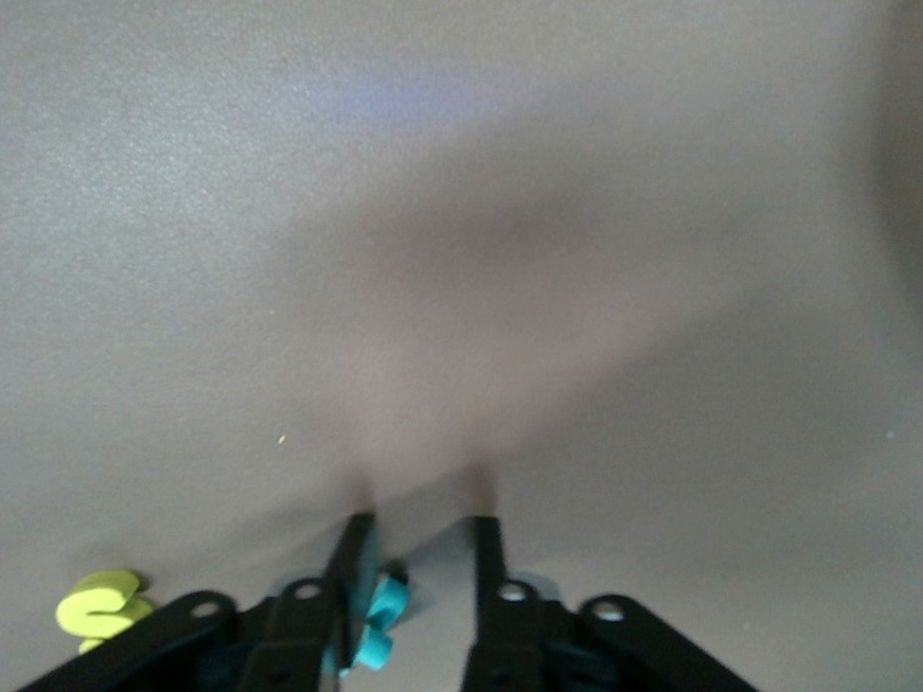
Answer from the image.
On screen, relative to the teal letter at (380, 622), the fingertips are higher.
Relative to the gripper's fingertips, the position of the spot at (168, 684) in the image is lower.
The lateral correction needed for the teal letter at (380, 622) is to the left.
